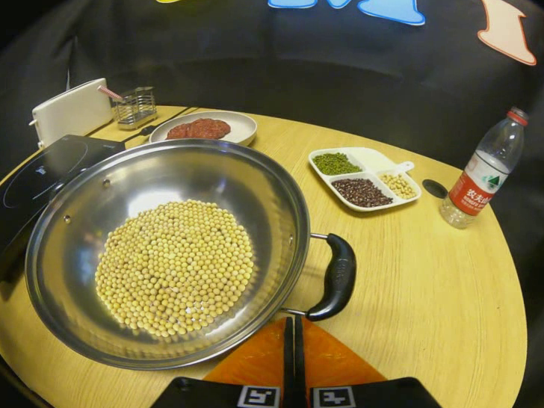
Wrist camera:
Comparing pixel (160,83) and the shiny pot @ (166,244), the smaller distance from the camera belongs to the shiny pot @ (166,244).
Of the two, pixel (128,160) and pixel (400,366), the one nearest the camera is pixel (400,366).
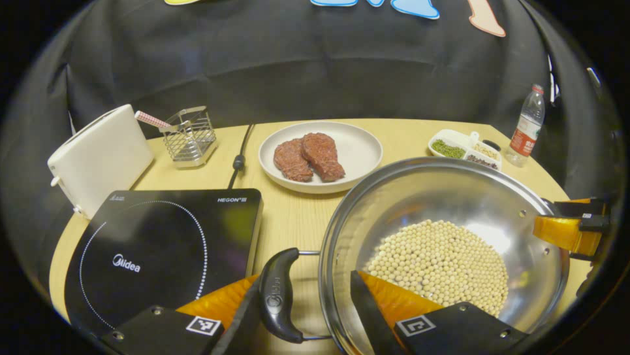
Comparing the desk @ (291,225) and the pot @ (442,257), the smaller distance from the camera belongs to the pot.
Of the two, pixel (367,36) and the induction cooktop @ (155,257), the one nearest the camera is the induction cooktop @ (155,257).
